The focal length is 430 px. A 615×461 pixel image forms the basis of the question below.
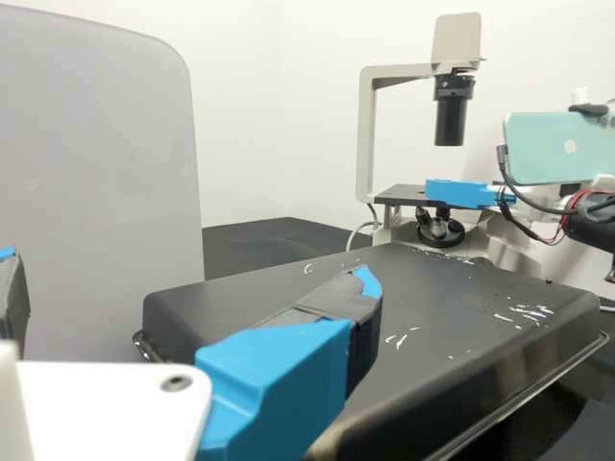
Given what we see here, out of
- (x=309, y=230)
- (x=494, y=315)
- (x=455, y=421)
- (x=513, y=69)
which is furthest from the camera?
(x=309, y=230)

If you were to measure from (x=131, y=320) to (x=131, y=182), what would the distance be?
0.390ft

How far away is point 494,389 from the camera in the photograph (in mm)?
280

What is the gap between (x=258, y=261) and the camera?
2.487 feet

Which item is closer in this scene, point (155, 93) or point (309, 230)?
point (155, 93)

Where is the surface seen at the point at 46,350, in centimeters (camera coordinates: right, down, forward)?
(-19.9, 9.1, 33.5)

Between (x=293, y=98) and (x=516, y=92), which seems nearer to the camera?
(x=516, y=92)

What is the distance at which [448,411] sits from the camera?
0.823 feet

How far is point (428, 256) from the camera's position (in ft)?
1.584

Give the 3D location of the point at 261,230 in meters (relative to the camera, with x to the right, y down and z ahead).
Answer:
(-0.103, -0.005, 1.014)

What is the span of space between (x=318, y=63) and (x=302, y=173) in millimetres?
266

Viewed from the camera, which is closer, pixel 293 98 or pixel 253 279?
pixel 253 279

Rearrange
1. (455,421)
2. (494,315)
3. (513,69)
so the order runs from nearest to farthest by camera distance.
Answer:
(455,421) → (494,315) → (513,69)

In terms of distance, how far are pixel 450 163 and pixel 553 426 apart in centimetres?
59.6

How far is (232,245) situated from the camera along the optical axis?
2.865 ft

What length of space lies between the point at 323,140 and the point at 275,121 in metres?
0.159

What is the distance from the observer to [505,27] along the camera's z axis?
74.3 cm

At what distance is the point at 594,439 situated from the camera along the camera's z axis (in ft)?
1.039

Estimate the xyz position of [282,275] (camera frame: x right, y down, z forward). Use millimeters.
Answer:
(-23, 42, 422)

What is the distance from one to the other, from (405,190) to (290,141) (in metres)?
0.557

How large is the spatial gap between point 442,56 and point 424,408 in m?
0.461

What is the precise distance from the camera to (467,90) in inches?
21.83

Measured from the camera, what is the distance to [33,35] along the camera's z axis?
307 mm
